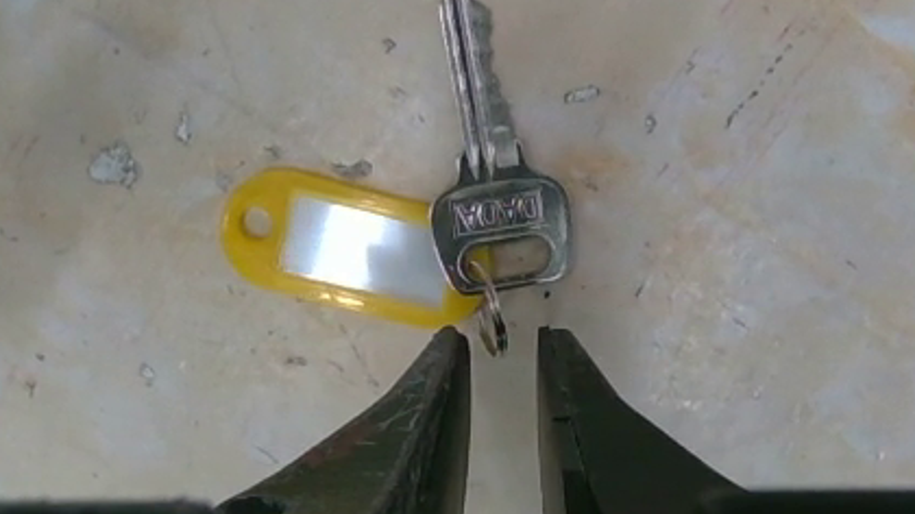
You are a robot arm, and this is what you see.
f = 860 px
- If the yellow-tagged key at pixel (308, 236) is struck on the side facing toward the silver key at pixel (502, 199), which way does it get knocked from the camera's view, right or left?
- Left
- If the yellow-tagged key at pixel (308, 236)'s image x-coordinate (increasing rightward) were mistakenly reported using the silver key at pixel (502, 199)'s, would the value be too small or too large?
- Too large
